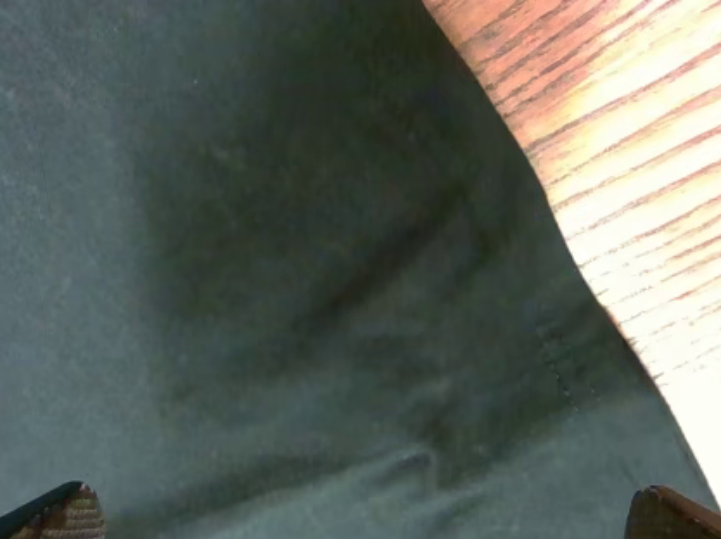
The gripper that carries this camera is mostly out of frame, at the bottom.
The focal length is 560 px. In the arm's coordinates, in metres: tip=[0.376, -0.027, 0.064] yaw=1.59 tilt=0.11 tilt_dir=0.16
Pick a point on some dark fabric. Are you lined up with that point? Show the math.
Dark fabric: pixel (201, 291)
Going straight down, the gripper lands at: (360, 305)
Offset right in the image: about -0.043 m
Offset up in the image: about 0.004 m
Image right, in the arm's axes = (cos(yaw), sin(yaw)) = (cos(1.59), sin(1.59)) = (-0.019, 1.000)
Image up, in the arm's axes = (-sin(yaw), cos(yaw)) = (-1.000, -0.019)
Move = offset right * image right + offset up * image up = -0.043 * (-0.019, 1.000) + 0.004 * (-1.000, -0.019) = (-0.003, -0.043) m
Target = tip + move = (0.376, -0.027) + (-0.003, -0.043) = (0.373, -0.070) m
Distance to move = sqrt((-0.003)^2 + (-0.043)^2) = 0.043 m
Lined up (within 0.02 m)? 0.043 >= 0.02, so no
